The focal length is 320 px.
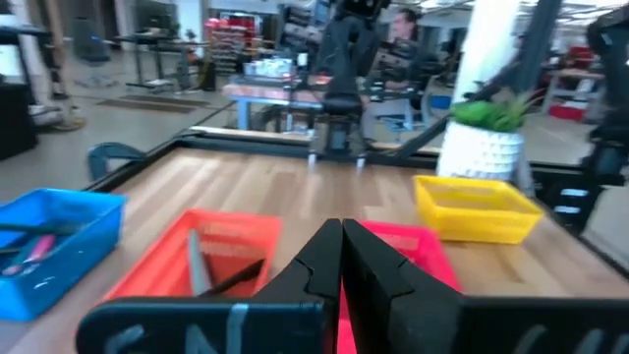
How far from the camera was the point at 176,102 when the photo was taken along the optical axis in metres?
4.508

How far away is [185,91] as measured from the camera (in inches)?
200.82

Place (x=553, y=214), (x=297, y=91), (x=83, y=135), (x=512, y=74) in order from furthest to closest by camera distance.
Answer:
(x=83, y=135) → (x=297, y=91) → (x=512, y=74) → (x=553, y=214)

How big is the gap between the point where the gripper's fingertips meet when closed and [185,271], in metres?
0.287

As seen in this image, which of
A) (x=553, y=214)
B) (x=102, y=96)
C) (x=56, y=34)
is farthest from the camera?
(x=102, y=96)

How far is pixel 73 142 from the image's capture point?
2985 mm

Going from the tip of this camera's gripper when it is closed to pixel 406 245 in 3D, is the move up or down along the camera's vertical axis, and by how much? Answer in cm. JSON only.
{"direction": "down", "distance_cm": 5.7}

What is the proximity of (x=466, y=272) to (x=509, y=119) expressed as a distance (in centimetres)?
32.9

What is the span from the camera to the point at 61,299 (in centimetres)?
30.2

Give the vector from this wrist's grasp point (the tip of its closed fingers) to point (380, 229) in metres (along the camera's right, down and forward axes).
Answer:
(0.064, 0.038, 0.259)

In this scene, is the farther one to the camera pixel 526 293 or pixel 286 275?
pixel 526 293

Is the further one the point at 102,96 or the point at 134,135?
the point at 102,96

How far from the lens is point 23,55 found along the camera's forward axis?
3.250m

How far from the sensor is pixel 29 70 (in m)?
3.318

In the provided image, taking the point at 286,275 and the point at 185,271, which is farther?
the point at 185,271

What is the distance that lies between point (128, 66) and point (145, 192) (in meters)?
5.176

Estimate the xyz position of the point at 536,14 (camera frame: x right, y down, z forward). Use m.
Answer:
(0.399, -0.301, 0.573)

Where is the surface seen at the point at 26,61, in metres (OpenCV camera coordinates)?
(-3.021, -1.230, 3.279)

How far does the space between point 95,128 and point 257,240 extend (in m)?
3.800

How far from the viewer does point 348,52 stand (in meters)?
0.457

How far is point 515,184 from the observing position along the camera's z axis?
24.94 inches

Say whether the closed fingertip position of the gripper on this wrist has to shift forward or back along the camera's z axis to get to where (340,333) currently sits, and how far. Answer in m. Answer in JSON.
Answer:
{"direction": "forward", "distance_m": 0.178}

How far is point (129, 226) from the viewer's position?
42.1cm

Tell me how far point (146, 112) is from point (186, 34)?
1251mm

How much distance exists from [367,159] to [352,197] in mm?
183

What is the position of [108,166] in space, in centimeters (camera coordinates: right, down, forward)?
(-38.6, -2.4, 58.6)

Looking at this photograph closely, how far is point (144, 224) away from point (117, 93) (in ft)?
17.240
